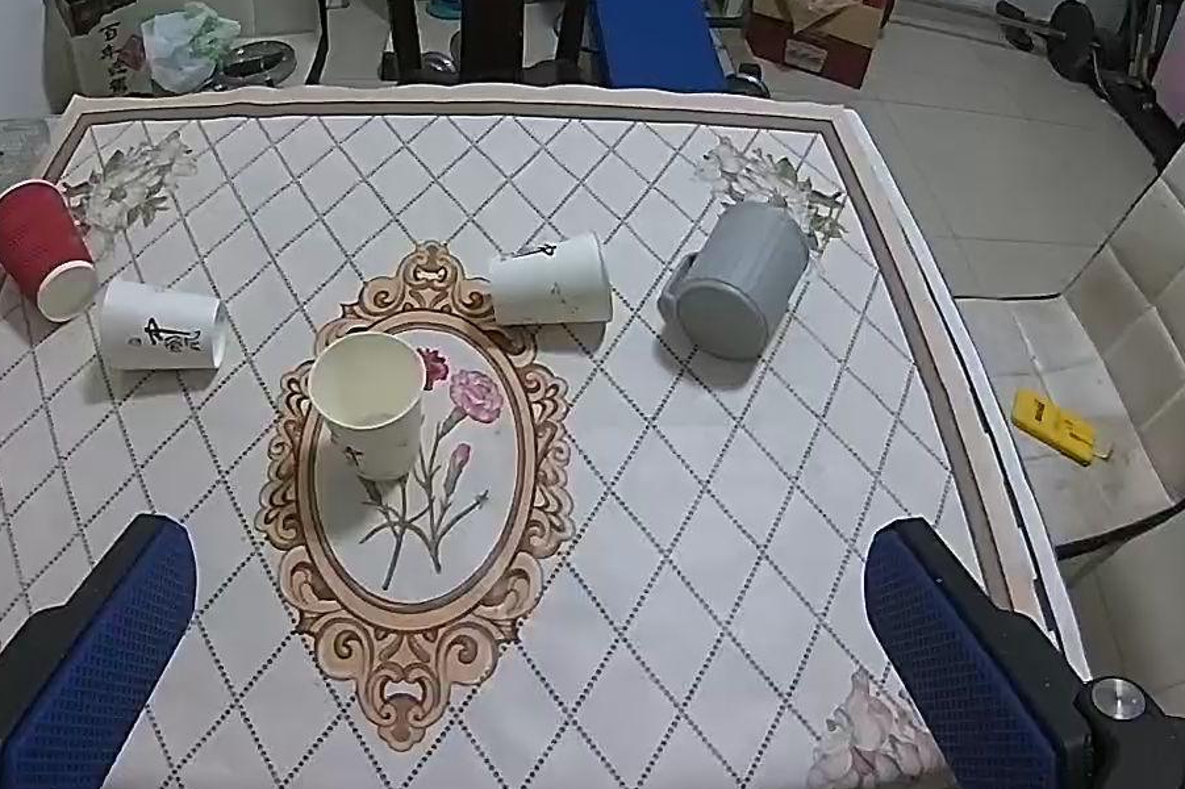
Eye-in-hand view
To avoid crossing, the arm entering from the image's right edge should take which object, the white cup at <370, 374> or the grey handled mug?
the grey handled mug

Would a hand coming straight in from the left edge of the frame pass the red ribbed paper cup at <33, 232>'s horizontal position before reaching the grey handled mug's?
yes

Suppose a bug flipped the camera feed horizontally. Would the red ribbed paper cup at <33, 232> then show up to the left or right of the white cup at <370, 374>?
right

Which of the white cup at <370, 374> or the red ribbed paper cup at <33, 232> has the larger y coordinate if y increases downward in the image?
the white cup

